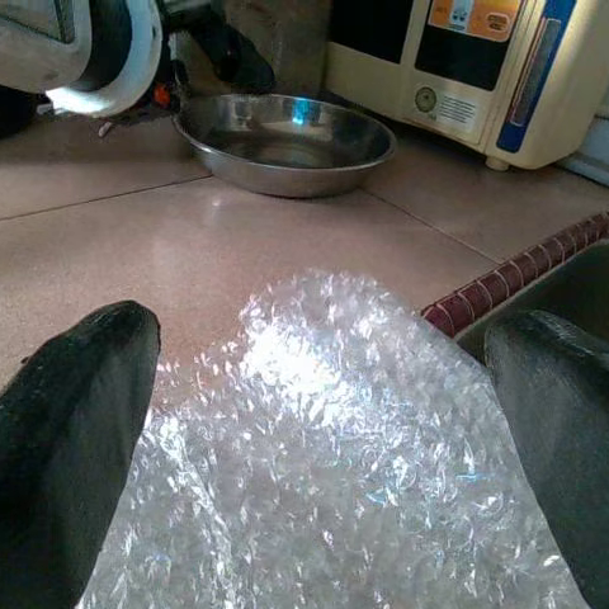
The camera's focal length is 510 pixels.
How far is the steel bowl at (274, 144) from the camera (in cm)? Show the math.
Real size ~ 14.7 cm
Endpoints: (183, 133), (387, 159)
Size in the image = sqrt((387 - 183)**2 + (159 - 133)**2) = 206 px
Depth = focal length * real size / size in the image = 510 * 14.7 / 206 = 36.4 cm
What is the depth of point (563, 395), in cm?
7.6
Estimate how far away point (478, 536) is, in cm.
11.9
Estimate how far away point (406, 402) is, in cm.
14.8
